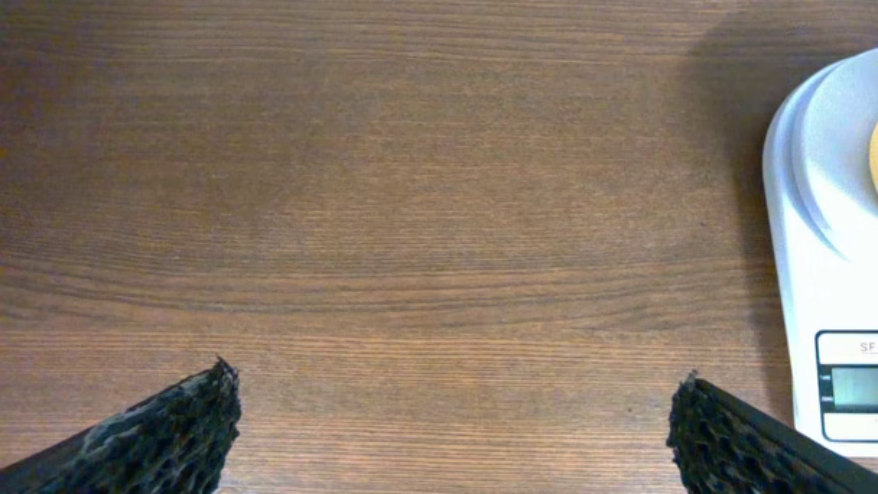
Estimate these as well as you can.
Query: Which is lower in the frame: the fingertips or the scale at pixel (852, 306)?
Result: the fingertips
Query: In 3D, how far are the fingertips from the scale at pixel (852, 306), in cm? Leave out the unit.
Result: 25.1
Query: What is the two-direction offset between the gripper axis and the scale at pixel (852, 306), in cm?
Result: right 20.3; down 6.8
